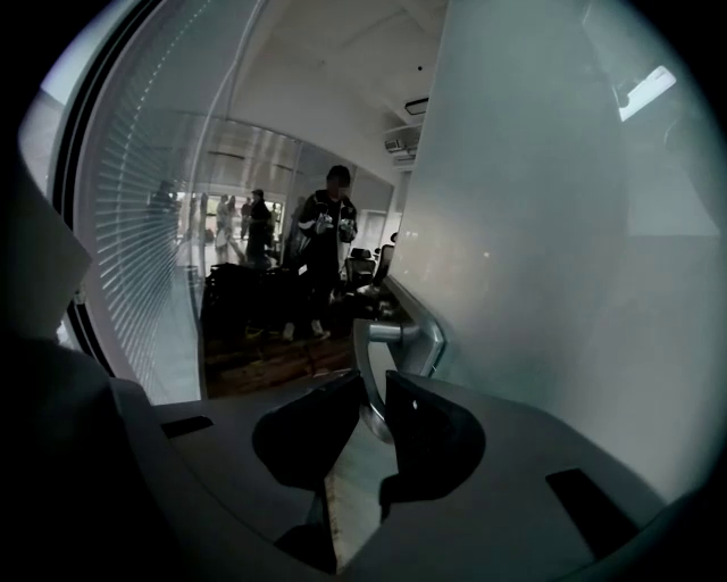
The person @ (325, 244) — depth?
approximately 140.3 centimetres
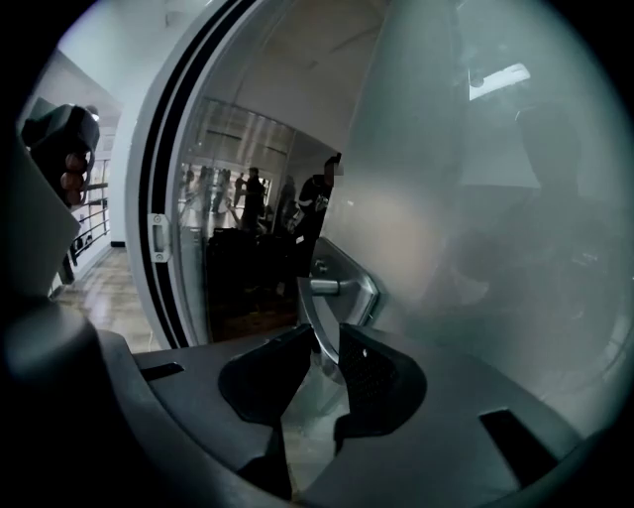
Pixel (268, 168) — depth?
approximately 247.0 centimetres
